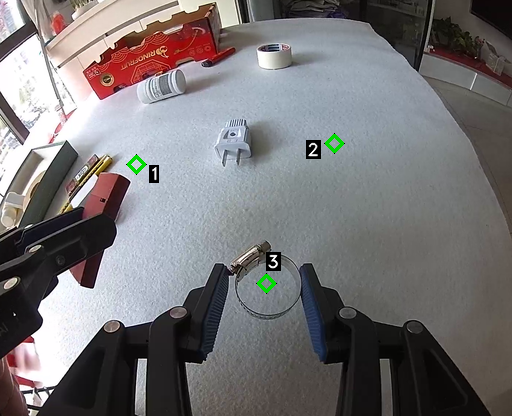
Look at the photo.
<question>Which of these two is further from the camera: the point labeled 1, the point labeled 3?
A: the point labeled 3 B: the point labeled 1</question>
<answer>B</answer>
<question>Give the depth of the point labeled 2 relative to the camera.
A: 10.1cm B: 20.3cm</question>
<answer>B</answer>
